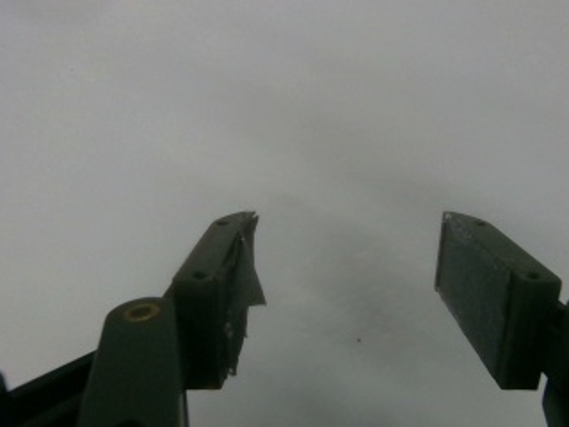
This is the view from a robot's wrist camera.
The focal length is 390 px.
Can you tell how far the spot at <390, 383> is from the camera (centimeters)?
~12.7 centimeters

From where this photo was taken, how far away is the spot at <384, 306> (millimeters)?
~134 millimeters

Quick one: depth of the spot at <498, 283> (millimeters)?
~72 millimeters

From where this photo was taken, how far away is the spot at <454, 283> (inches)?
~3.6 inches

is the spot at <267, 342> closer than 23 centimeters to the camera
Yes

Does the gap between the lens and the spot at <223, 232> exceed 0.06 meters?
Yes

